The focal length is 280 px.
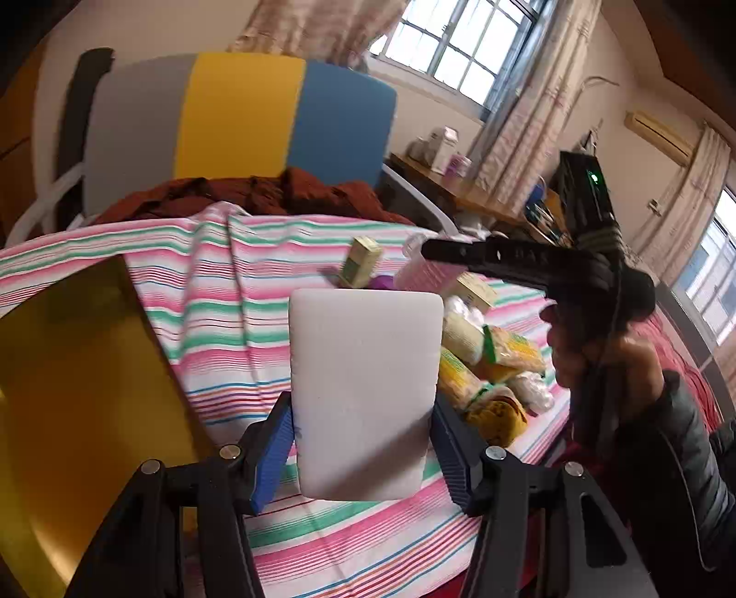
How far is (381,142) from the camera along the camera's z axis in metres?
0.916

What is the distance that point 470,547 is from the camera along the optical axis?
178mm

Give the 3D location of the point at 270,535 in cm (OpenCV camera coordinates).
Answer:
(-6.4, 15.0, 14.9)

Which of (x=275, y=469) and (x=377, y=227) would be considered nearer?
(x=275, y=469)

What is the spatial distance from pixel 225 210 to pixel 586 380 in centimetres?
53.2

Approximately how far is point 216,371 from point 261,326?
2.90 inches

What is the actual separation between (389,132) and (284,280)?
2.943 ft

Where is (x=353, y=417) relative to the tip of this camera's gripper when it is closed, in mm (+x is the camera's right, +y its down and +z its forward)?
(-3, 4, -23)

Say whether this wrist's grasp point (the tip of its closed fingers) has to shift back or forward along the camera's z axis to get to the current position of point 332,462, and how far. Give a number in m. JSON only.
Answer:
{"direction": "back", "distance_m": 0.020}

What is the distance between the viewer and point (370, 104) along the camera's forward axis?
2.662 ft

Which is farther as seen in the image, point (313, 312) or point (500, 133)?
point (500, 133)

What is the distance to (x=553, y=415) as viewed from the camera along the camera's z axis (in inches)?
13.05

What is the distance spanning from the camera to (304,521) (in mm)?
165

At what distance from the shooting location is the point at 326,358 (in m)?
0.106

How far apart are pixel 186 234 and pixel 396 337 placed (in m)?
0.408

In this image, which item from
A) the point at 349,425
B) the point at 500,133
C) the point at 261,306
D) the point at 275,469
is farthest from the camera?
the point at 500,133

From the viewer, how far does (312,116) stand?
2.478ft

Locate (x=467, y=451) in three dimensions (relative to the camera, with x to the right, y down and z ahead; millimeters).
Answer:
(36, 44, 83)

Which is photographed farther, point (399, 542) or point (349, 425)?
point (399, 542)

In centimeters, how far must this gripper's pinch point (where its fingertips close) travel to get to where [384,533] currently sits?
13.8

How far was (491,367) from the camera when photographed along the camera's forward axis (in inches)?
12.95

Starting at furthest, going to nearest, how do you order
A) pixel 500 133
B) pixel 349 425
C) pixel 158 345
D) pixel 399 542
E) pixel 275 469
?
pixel 500 133 > pixel 158 345 > pixel 399 542 > pixel 349 425 > pixel 275 469

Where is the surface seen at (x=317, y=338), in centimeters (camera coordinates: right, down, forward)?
(-1.7, 0.7, 10.5)

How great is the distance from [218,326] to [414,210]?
77.1 centimetres

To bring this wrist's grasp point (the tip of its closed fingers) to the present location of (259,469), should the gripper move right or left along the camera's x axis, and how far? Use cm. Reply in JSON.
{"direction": "left", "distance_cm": 3.1}

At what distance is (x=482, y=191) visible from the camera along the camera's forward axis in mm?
1343

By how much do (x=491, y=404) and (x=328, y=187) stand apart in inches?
27.46
